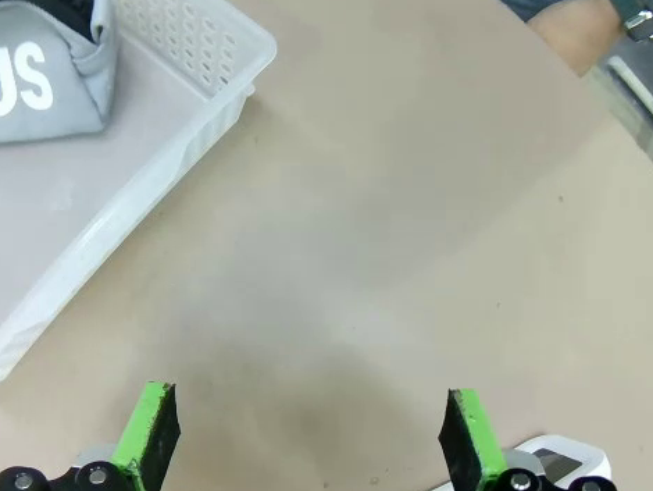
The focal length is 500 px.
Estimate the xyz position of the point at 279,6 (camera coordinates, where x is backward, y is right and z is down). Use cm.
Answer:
(-27.8, -2.6, -14.3)

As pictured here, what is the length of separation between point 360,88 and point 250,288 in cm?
12.9

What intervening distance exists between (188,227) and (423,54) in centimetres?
17.6

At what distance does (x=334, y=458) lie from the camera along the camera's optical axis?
0.804 ft

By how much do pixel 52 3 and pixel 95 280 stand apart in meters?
0.13

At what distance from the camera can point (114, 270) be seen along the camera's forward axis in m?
0.24

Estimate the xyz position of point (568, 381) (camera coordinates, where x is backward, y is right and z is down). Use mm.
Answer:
(-282, 152, 84)

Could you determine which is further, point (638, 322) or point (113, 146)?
point (638, 322)

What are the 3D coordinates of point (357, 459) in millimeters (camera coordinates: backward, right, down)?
(-248, 18, 112)

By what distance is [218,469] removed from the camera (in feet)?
0.76

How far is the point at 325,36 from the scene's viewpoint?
0.28 metres

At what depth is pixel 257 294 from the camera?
0.25 metres

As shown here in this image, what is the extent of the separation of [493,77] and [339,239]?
0.500 ft

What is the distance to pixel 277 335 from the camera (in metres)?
0.25

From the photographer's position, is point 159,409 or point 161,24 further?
point 161,24

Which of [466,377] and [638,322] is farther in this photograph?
[638,322]

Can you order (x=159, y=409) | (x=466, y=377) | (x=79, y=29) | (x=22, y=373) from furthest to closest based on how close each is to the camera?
(x=466, y=377) > (x=22, y=373) > (x=79, y=29) > (x=159, y=409)

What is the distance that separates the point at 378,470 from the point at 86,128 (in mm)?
234

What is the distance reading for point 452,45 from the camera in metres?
0.30

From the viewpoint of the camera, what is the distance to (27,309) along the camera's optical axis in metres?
0.16

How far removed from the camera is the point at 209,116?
0.19 m

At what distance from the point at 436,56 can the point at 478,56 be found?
1.24 inches

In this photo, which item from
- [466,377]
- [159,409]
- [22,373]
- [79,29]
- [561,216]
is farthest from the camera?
[561,216]
